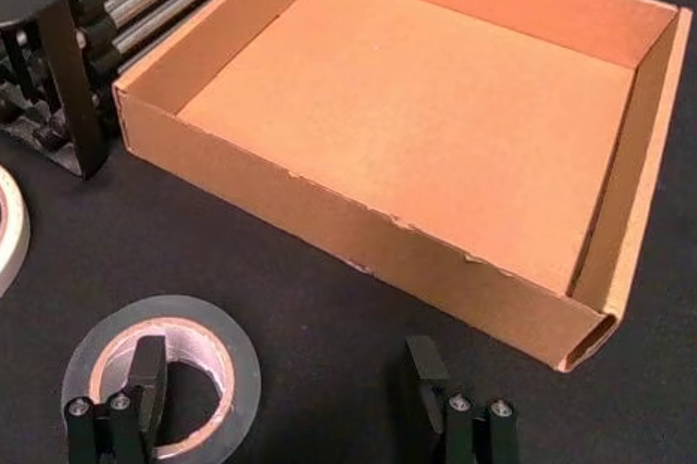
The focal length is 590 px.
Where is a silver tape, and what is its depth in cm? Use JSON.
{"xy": [238, 349], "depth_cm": 19.5}
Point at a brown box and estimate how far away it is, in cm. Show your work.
Position in the image: (278, 199)
Endpoints: (153, 50), (651, 198)
Apparent span = sqrt((651 - 153)^2 + (198 - 50)^2) = 520 px
Real span: about 20.4 cm
Distance from the camera = focal length * real span / apparent span = 590 * 20.4 / 520 = 23.1 cm
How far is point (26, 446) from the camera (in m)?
0.186
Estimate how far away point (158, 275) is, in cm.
22.9
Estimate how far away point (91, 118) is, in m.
0.243
